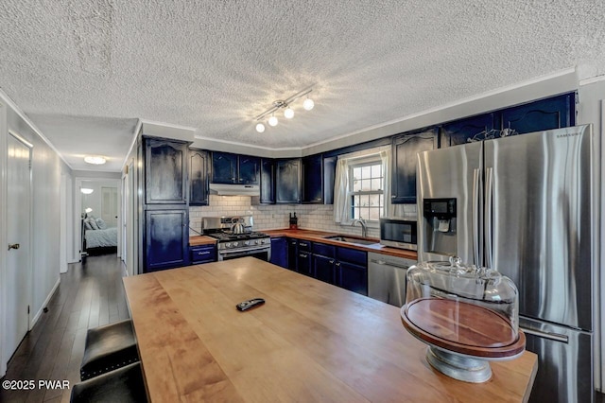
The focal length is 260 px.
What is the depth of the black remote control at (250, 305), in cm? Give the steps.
Opposite edges: (236, 309), (264, 299)
True span across the view ≈ 15.6 cm
Span in pixels = sqrt((264 - 236)^2 + (309 - 299)^2) = 30 px
Depth = focal length * true span / span in pixels = 260 * 15.6 / 30 = 135.2 cm
